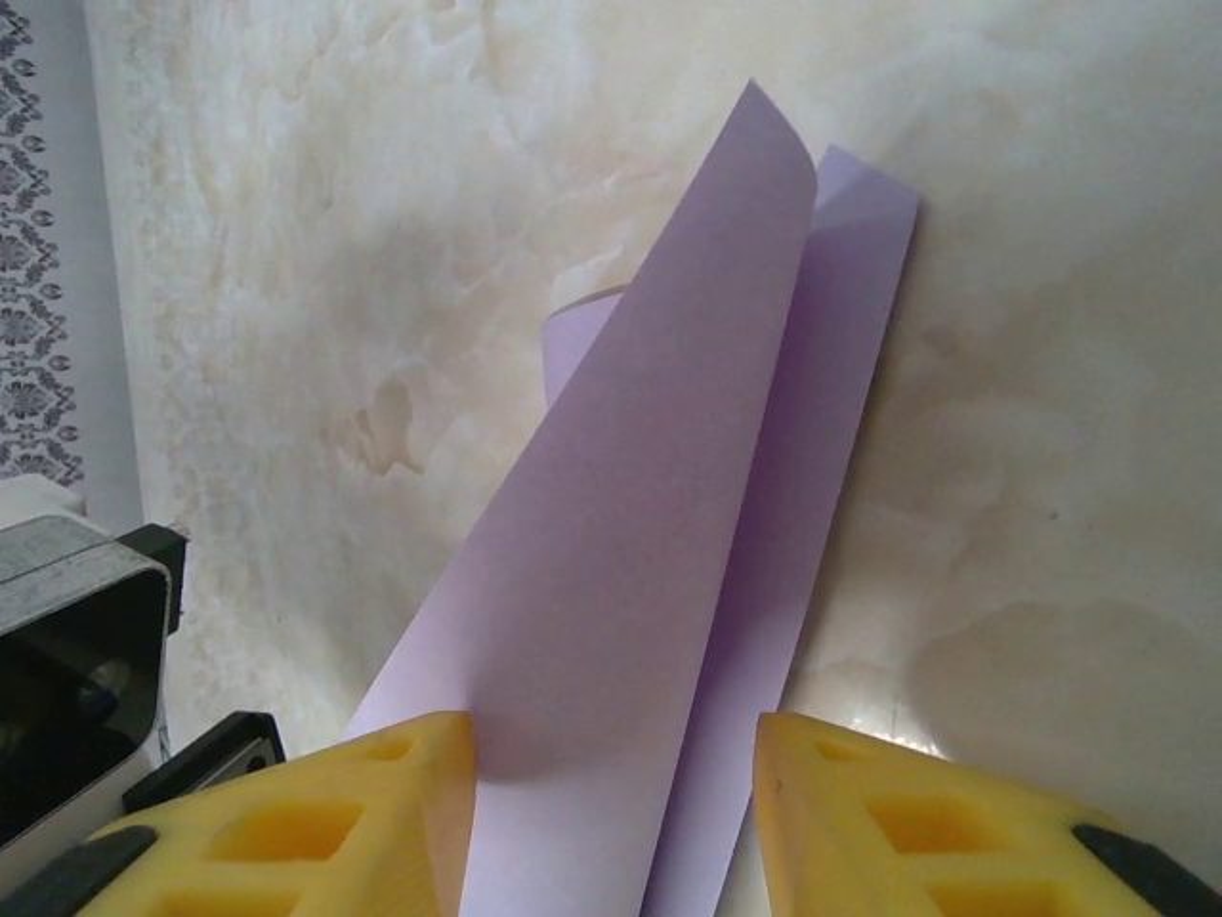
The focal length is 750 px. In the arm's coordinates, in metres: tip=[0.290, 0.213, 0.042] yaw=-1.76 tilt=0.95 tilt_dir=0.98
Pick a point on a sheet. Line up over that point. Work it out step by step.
Sheet: pixel (648, 575)
Going straight down, the gripper lands at: (627, 746)
Offset right in the picture ~ 0.002 m
Offset up in the picture ~ 0.023 m
Picture right, in the arm's axes = (cos(yaw), sin(yaw)) = (cos(-1.76), sin(-1.76)) = (-0.188, -0.982)
Picture up, in the arm's axes = (-sin(yaw), cos(yaw)) = (0.982, -0.188)
Move = offset right * picture right + offset up * picture up = 0.002 * (-0.188, -0.982) + 0.023 * (0.982, -0.188) = (0.022, -0.006) m
Target = tip + move = (0.290, 0.213) + (0.022, -0.006) = (0.312, 0.207) m
Length of the move = sqrt(0.022**2 + (-0.006)**2) = 0.023 m
Lined up before the move (within 0.02 m)? 0.023 >= 0.02, so no
